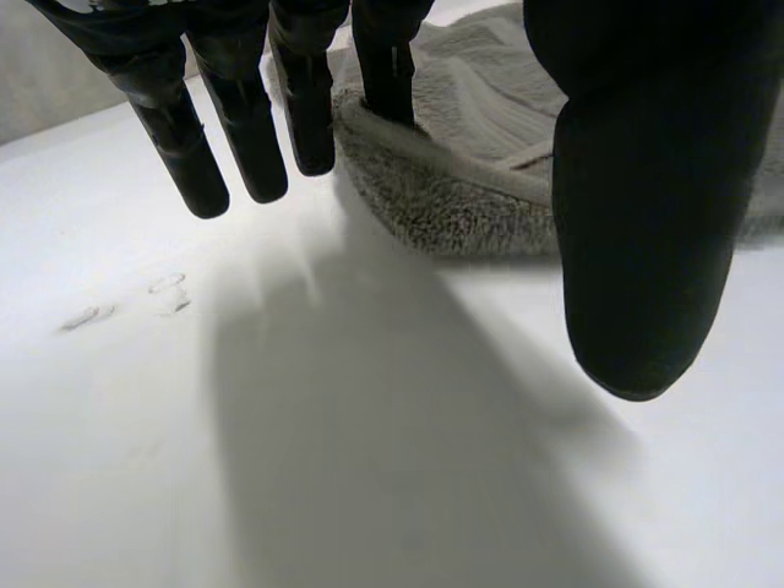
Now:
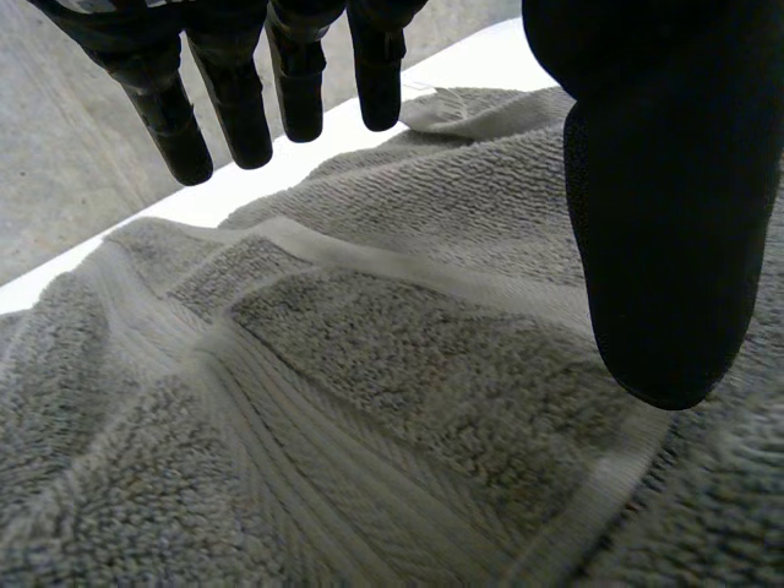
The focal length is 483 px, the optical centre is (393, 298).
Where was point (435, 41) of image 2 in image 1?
out of view
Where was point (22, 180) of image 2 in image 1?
out of view
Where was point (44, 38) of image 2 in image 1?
out of view
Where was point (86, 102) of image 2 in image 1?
out of view
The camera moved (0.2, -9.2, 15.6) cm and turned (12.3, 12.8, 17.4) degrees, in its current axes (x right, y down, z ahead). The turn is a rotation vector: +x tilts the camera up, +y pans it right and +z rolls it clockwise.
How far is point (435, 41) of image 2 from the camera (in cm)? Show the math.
Match in image 1: out of view, so can't triangulate
Depth by eye ≈ 77.1 cm
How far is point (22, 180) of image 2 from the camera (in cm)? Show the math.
Match in image 1: out of view, so can't triangulate
Depth by eye ≈ 50.0 cm
